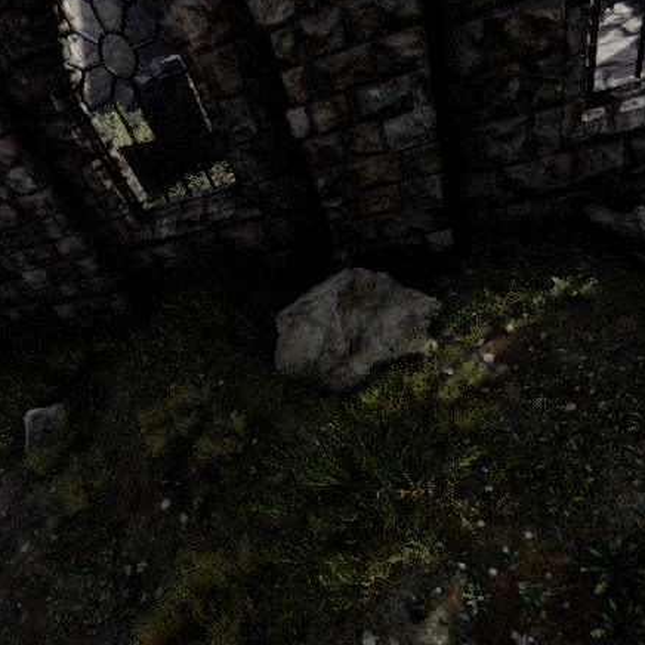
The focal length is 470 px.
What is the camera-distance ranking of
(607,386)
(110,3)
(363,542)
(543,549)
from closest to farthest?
(543,549) < (363,542) < (607,386) < (110,3)

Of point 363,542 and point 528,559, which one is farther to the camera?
point 363,542

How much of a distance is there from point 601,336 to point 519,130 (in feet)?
7.31

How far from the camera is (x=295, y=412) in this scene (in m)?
4.84

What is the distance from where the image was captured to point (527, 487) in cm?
358

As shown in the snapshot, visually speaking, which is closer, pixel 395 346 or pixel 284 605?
pixel 284 605

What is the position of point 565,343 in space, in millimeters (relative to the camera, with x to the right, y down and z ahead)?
(2168, 226, 4476)

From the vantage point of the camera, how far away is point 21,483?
19.5 feet

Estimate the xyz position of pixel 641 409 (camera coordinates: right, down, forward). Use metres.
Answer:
(2.38, 0.68, 3.75)

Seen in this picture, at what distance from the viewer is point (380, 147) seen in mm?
4988

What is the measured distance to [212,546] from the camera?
4024 millimetres

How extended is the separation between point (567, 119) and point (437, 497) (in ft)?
12.5

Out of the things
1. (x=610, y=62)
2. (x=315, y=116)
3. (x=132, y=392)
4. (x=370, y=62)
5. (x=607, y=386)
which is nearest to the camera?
(x=607, y=386)

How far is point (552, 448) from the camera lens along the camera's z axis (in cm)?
364

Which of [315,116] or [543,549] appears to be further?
[315,116]

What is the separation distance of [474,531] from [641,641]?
3.36 ft

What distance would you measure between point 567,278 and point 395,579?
3.34 meters

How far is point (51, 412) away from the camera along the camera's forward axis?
6336 millimetres

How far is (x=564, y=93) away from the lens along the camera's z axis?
4.82m

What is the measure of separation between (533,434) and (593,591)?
1180mm

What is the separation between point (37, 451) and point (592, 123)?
7445 millimetres

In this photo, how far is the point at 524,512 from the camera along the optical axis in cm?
350

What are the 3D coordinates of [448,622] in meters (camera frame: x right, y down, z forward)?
(0.85, 2.04, 3.13)
